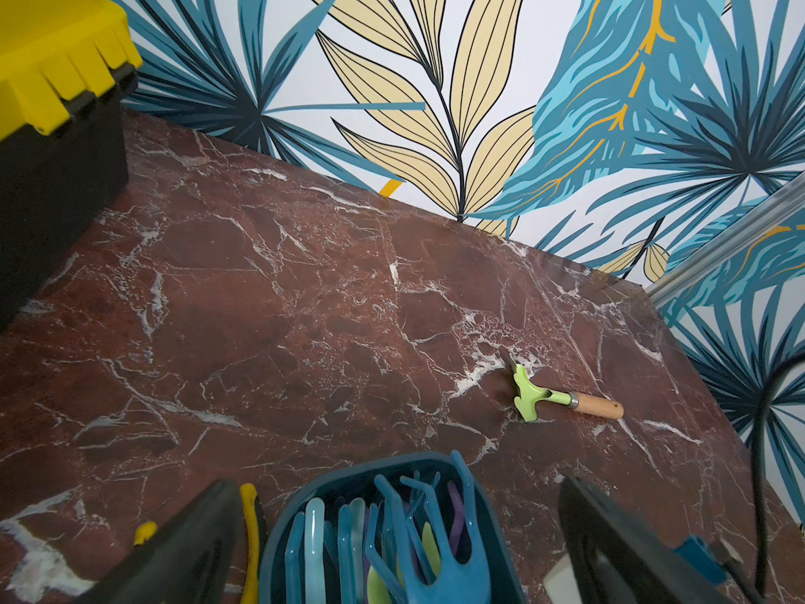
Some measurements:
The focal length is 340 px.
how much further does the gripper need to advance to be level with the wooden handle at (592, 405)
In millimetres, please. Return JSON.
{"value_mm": 273}
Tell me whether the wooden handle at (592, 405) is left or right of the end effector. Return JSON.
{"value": "right"}
